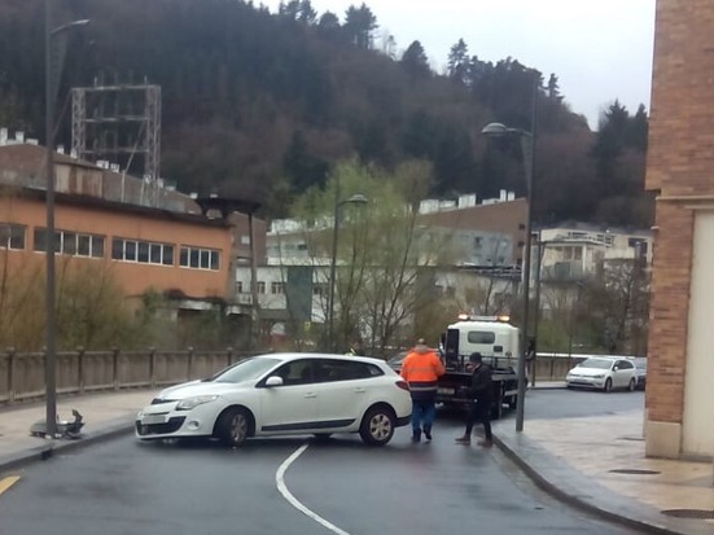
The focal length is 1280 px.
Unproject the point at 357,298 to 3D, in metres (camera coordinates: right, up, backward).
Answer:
(0.00, -1.27, -52.07)

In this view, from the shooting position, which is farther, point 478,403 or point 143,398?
point 143,398

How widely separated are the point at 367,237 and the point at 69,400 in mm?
22362

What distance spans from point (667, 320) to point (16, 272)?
64.0 ft

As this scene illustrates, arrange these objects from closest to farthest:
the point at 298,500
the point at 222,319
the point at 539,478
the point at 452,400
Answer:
the point at 298,500, the point at 539,478, the point at 452,400, the point at 222,319

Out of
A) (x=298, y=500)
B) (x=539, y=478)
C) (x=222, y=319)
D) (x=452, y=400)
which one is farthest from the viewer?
(x=222, y=319)

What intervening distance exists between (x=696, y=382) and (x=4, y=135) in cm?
4964

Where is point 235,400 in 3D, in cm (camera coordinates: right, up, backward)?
(-194, -213, -2032)

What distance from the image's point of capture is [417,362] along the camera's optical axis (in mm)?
23144

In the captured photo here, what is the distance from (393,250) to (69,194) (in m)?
14.3

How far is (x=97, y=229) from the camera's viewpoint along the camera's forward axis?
56.4 m

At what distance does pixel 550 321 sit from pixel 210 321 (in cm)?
3202

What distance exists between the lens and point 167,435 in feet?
66.6

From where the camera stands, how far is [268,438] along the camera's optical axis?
2226 centimetres

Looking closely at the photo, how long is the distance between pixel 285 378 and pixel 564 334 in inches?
2251

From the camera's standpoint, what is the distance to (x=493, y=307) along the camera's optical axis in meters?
70.6

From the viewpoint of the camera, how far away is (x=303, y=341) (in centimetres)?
5182

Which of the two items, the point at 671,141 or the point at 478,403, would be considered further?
the point at 478,403

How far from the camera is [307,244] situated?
175ft

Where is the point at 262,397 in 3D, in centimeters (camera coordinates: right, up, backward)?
(-153, -210, -2068)

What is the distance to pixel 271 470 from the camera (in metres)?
17.3

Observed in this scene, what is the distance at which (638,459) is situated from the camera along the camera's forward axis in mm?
20305

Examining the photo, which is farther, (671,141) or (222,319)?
(222,319)
